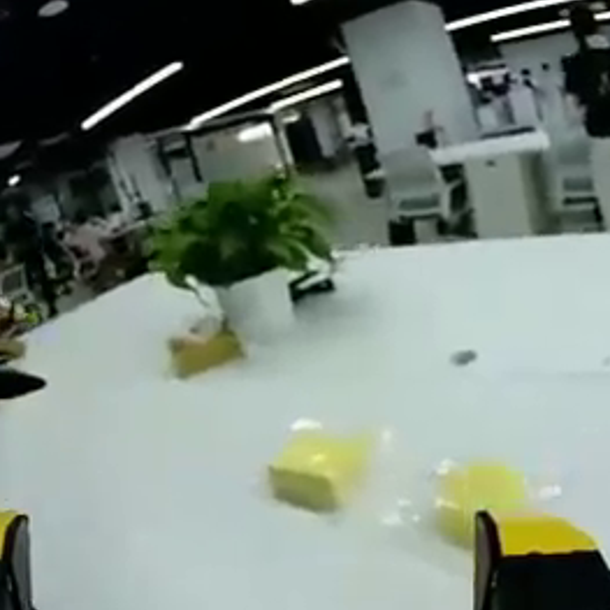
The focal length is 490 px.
How far does the potted plant lie from the point of view of this shot? Answer in centimetres.
Close to 87.4cm.
the yellow silicone block at (316,474), width
Answer in centimetres.
9.4cm
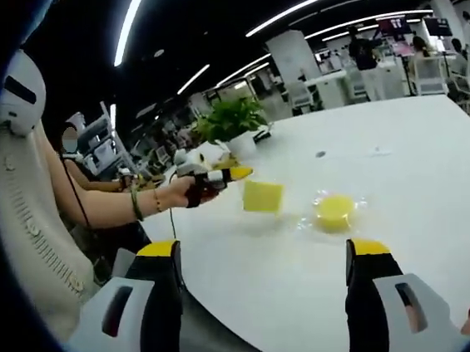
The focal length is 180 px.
How far does the square yellow block at (262,197) lie from the point of view of this shot? Answer in centimetres.
Close to 38.7cm.
the square yellow block at (262,197), width
Answer in centimetres.
8.4cm
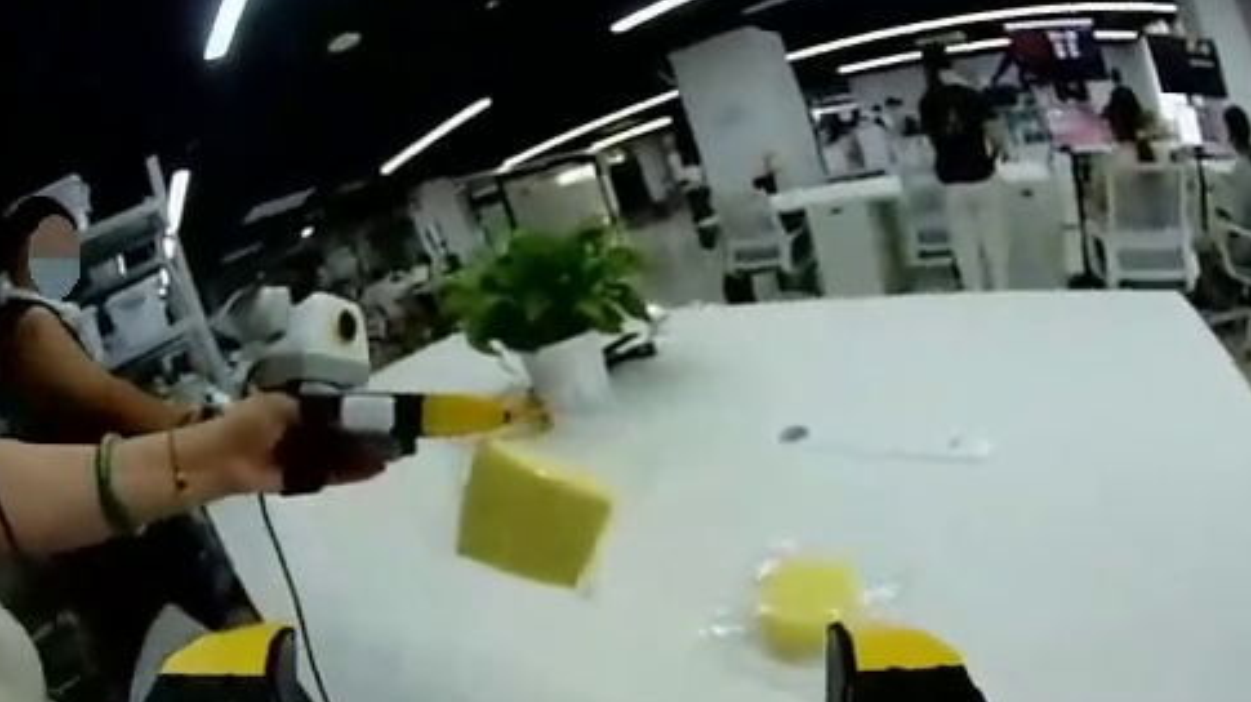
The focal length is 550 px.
How far does the potted plant lie from the point of view of this shot? Answer in centimetres.
Close to 90.4cm.
